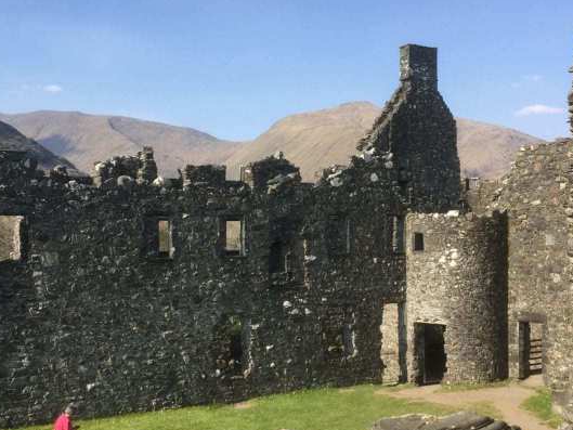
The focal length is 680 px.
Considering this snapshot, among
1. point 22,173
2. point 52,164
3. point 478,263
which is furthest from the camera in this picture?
point 52,164

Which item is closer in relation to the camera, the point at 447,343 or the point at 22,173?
the point at 22,173

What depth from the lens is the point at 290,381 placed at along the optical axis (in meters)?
21.1

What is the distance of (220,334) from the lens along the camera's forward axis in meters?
20.2

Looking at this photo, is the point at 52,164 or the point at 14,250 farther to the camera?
the point at 52,164

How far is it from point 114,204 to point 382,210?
29.1ft

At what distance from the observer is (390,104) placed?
27.3m

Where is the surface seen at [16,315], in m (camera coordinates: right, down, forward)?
(-7.00, 2.62, 17.80)

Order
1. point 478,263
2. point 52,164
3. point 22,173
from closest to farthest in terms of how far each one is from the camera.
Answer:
point 22,173
point 478,263
point 52,164

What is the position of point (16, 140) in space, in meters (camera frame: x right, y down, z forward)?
(-30.06, -8.28, 77.51)

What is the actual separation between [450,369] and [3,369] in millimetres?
13025

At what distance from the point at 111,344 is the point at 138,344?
75 centimetres

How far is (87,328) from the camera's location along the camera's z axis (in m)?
18.6

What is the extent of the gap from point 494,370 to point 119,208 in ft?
40.4

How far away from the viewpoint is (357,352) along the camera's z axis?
2227 cm

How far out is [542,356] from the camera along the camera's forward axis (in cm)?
2073

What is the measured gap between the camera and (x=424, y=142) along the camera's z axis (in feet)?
90.7

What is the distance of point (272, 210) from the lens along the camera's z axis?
21022mm

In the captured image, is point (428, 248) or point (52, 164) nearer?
point (428, 248)

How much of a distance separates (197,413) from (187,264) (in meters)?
4.21

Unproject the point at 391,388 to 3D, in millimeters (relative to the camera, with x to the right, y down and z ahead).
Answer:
(3387, 5584, 21671)

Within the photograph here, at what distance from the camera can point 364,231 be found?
2252 centimetres

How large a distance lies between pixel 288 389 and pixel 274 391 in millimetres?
491
